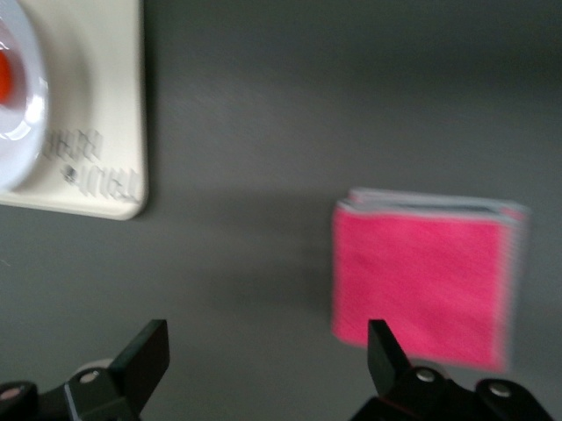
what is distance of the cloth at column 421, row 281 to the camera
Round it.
approx. 0.25 m

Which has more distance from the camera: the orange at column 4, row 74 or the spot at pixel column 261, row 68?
the orange at column 4, row 74

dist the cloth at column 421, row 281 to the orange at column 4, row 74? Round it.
approx. 0.47 m

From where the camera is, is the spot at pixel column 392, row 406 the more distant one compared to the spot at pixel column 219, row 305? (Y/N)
N

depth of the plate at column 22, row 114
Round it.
approx. 0.38 m

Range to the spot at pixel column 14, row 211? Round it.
approx. 0.41 m

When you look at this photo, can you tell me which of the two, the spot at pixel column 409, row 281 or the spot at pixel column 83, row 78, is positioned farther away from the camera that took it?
the spot at pixel column 83, row 78

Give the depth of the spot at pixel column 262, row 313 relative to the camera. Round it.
approx. 0.31 m

